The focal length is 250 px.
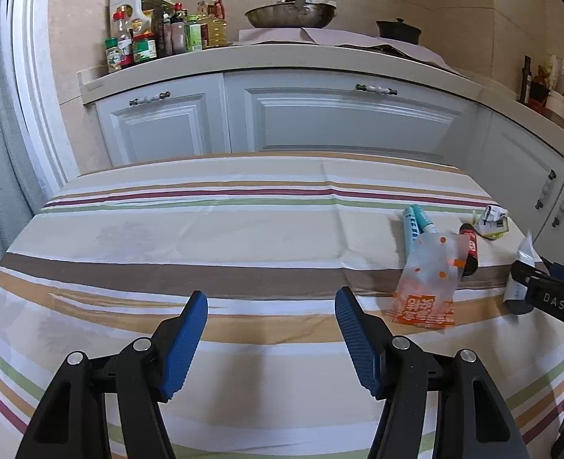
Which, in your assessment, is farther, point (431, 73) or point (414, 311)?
point (431, 73)

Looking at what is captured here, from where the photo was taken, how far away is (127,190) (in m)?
0.302

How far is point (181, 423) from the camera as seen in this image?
0.338ft

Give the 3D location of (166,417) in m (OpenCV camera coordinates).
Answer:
(-0.068, 0.113, 0.105)

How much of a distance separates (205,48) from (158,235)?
79.0 centimetres

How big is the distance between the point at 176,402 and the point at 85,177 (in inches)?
17.39

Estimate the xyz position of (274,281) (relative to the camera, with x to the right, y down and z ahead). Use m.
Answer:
(-0.006, 0.040, 0.189)

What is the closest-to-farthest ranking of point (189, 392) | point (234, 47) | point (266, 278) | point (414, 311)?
point (189, 392) < point (414, 311) < point (266, 278) < point (234, 47)

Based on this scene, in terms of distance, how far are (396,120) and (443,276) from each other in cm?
62.5

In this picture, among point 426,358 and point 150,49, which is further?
point 150,49

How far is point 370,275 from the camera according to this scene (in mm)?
193

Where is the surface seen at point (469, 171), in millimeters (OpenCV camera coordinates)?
(668, -205, 679)

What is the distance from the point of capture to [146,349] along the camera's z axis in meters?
0.067

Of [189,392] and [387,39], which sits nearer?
[189,392]

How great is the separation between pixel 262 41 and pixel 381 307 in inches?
25.98

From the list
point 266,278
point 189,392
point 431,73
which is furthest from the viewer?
point 431,73

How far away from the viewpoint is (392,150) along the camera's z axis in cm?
68.0

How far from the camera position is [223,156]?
0.369m

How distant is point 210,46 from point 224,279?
2.849 feet

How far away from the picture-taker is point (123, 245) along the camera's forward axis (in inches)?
8.52

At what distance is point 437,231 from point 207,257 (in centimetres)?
24.2

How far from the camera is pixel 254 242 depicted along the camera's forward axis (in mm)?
223

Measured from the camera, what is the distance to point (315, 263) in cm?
20.4
